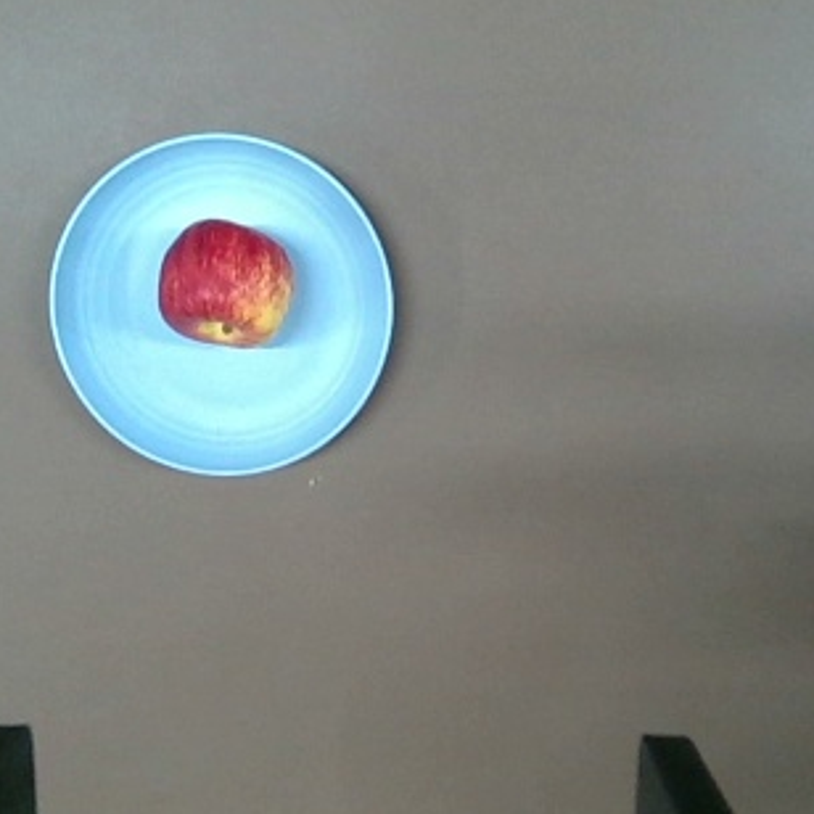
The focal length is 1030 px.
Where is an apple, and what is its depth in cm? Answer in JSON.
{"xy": [225, 276], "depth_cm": 53.2}
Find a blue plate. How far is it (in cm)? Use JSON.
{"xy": [202, 408], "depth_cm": 61.8}
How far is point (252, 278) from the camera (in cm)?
54.0
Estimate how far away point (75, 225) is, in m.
0.589
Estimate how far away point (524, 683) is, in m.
0.665
